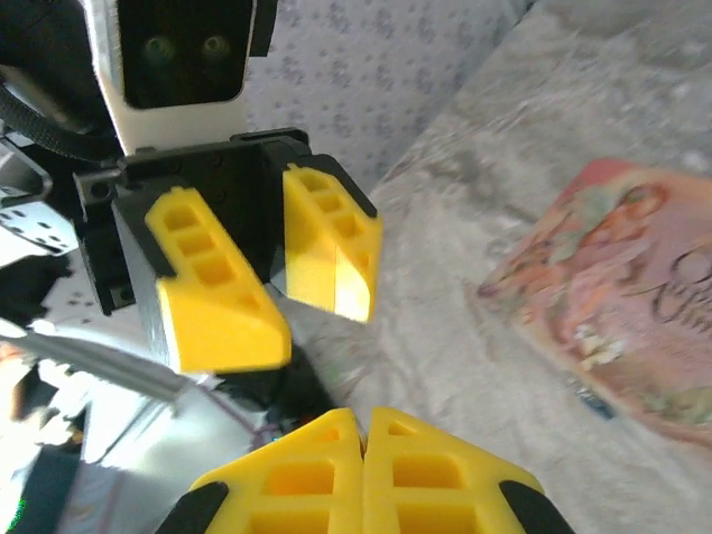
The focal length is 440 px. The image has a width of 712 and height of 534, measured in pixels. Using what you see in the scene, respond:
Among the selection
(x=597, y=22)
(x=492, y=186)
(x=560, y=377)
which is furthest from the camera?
(x=597, y=22)

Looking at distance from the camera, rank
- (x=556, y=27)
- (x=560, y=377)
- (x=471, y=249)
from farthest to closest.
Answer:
(x=556, y=27) > (x=471, y=249) > (x=560, y=377)

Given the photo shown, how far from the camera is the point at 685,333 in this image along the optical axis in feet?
0.931

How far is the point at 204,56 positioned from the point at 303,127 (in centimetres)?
65.5

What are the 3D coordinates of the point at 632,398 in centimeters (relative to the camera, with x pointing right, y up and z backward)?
(18.2, -8.7, -28.4)

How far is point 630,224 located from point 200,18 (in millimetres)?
347

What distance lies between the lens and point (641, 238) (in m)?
0.334

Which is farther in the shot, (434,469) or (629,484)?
(629,484)

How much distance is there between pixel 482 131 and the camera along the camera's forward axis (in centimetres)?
67.4

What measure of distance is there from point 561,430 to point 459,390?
4.36 inches

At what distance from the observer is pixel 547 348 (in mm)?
339

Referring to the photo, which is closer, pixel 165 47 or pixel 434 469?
pixel 434 469

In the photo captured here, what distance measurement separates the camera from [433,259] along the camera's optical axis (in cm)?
59.5

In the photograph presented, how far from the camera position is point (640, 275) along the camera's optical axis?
1.053 feet

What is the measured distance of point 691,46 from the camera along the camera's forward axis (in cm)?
50.7

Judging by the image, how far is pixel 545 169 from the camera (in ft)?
1.810

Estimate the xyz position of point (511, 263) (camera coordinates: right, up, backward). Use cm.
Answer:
(14.4, 0.4, -40.2)

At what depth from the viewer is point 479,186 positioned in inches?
24.18

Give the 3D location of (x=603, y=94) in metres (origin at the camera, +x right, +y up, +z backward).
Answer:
(0.319, 0.221, -0.555)

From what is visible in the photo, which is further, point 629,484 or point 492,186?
point 492,186

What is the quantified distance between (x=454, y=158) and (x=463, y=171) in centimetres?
4.0

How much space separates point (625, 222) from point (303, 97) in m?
0.551

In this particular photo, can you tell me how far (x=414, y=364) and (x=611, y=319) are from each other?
0.817ft
